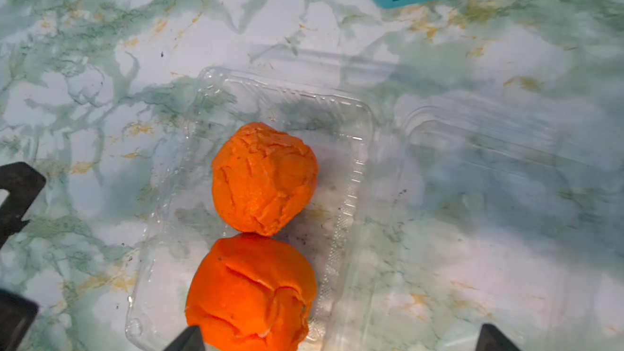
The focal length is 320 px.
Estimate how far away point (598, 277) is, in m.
0.189
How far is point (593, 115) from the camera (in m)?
0.205
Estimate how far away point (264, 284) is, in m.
0.175
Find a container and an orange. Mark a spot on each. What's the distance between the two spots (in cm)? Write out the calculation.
Container: pixel (435, 234), depth ≈ 21.5 cm
Orange: pixel (252, 291), depth ≈ 17.2 cm
Gap across the image ≈ 11.5 cm
Depth gap = 21.5 − 17.2 = 4.3 cm
Straight-line distance = √(gap across the image² + depth gap²) = √(11.5² + 4.3²) = 12.3 cm
